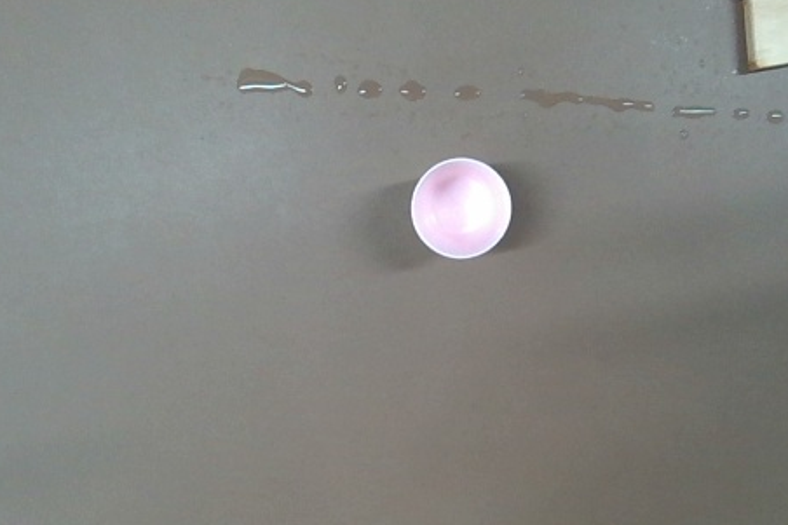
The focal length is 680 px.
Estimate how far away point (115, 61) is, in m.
0.58
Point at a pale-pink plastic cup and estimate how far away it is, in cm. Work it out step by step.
Position in the image: (461, 199)
Edge pixels: (412, 208), (511, 208)
Size in pixels = 511 - 412 = 99 px
Actual size ≈ 8.3 cm
Depth = focal length * actual size / size in pixels = 680 * 8.3 / 99 = 57.0 cm
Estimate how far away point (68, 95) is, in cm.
58.8
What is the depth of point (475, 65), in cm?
57.7
